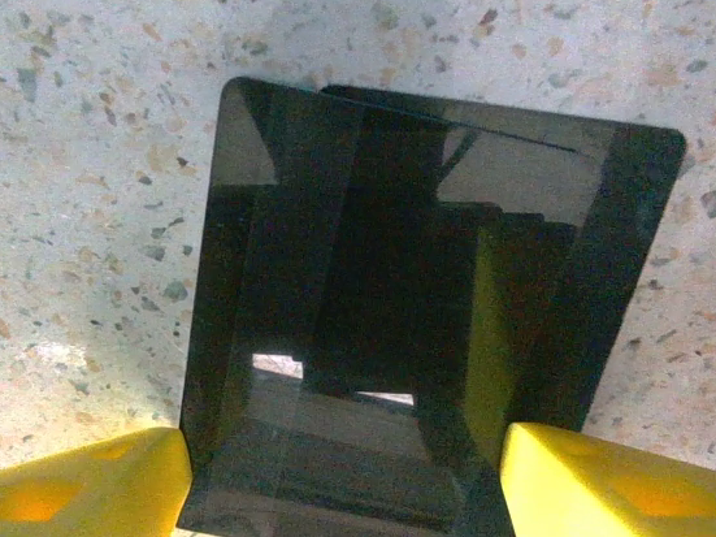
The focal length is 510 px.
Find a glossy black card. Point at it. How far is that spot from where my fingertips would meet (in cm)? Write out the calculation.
Where the fingertips would meet: pixel (339, 447), depth ≈ 9.3 cm
Glossy black card: pixel (421, 263), depth ≈ 7.8 cm
Ahead = object depth − fingertip depth = 7.8 − 9.3 = -1.5 cm
Right of the fingertips ≈ 1.2 cm
Down from the fingertips ≈ -3.4 cm
Distance = √(ahead² + right² + down²) = √((-1.5)² + 1.2² + (-3.4)²) = 3.9 cm
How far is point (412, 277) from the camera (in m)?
0.079
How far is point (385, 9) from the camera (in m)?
0.066
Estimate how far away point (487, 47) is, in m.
0.068
